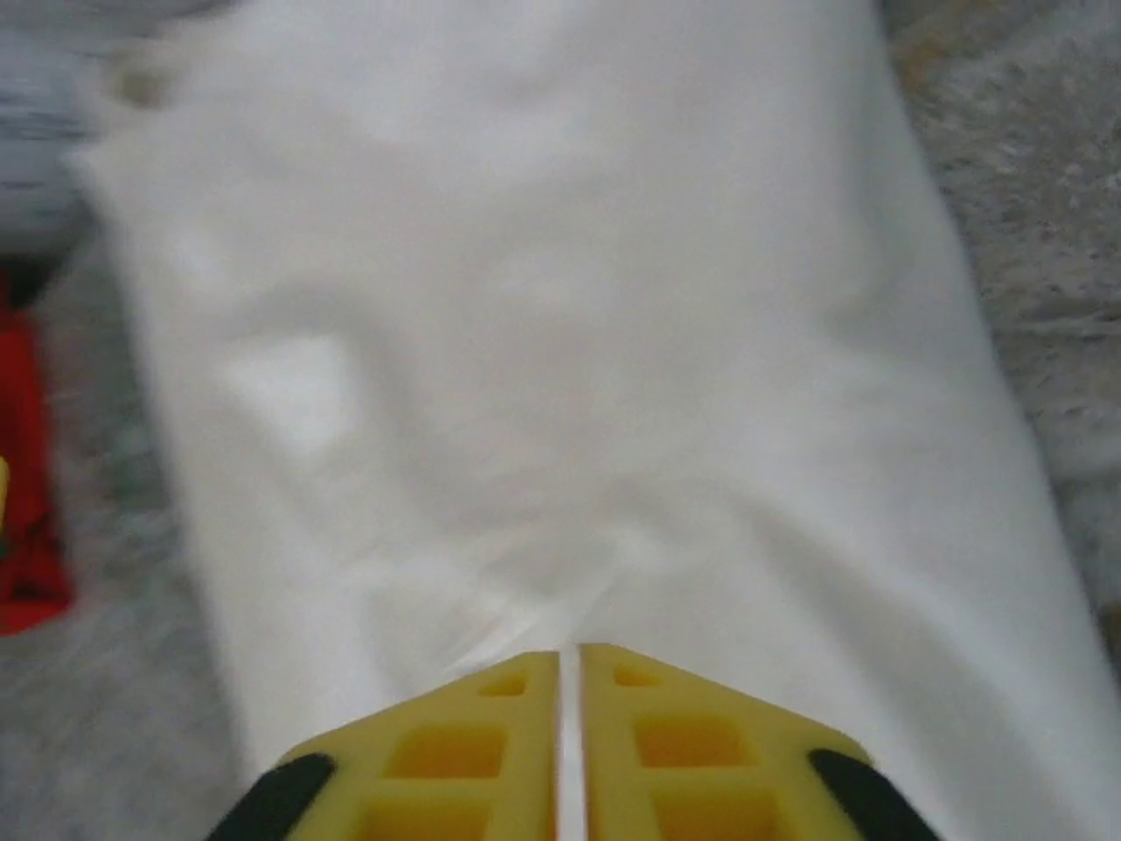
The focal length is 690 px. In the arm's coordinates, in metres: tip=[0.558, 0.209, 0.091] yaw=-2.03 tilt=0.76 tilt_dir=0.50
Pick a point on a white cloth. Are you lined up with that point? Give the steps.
White cloth: at (557, 323)
Going straight down, the gripper lands at: (759, 577)
Gap right in the picture ~ -0.050 m
Gap up in the picture ~ 0.058 m
Picture right, in the arm's axes = (cos(yaw), sin(yaw)) = (cos(-2.03), sin(-2.03)) = (-0.443, -0.896)
Picture up, in the arm's axes = (-sin(yaw), cos(yaw)) = (0.896, -0.443)
Move = gap right * picture right + gap up * picture up = -0.050 * (-0.443, -0.896) + 0.058 * (0.896, -0.443) = (0.074, 0.019) m
Target = tip + move = (0.558, 0.209) + (0.074, 0.019) = (0.632, 0.228) m
Distance to move = sqrt(0.074**2 + 0.019**2) = 0.076 m
Lined up (within 0.02 m)? 0.076 >= 0.02, so no
